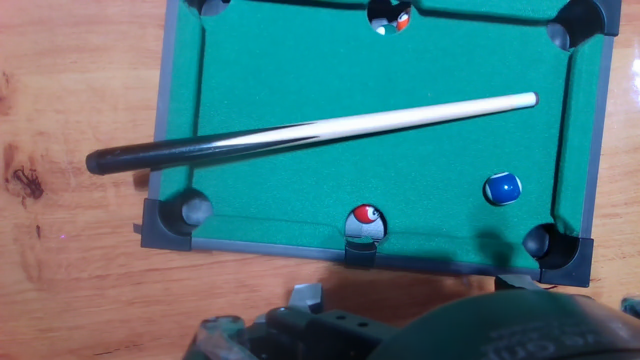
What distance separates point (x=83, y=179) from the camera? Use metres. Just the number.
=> 0.426
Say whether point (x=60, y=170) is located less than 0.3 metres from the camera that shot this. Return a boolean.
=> false
